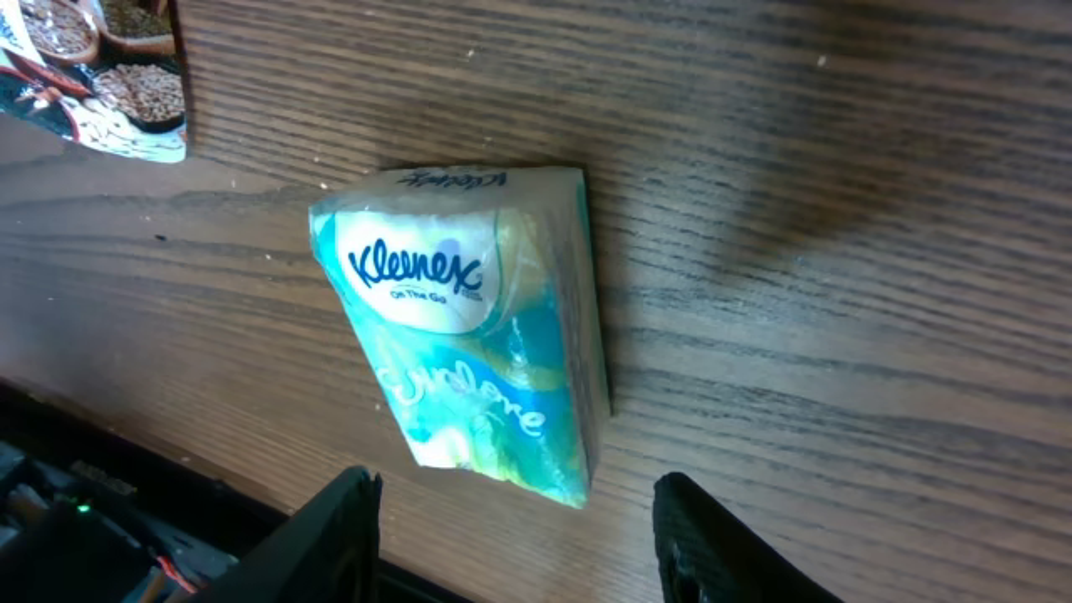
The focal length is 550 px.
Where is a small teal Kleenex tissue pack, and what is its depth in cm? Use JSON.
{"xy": [469, 335], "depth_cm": 10.5}
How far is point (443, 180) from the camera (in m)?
0.109
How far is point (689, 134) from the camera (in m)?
0.096
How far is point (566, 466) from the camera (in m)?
0.119
